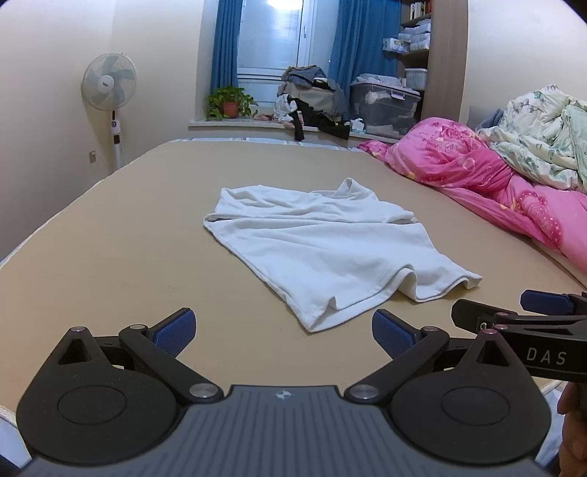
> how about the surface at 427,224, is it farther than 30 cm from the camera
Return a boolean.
True
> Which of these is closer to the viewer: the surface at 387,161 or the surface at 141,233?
The surface at 141,233 is closer.
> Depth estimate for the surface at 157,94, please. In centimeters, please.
177 cm from the camera.
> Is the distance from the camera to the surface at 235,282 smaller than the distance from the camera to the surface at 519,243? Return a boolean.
True
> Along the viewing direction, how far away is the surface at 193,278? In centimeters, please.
Roughly 42 cm from the viewpoint.
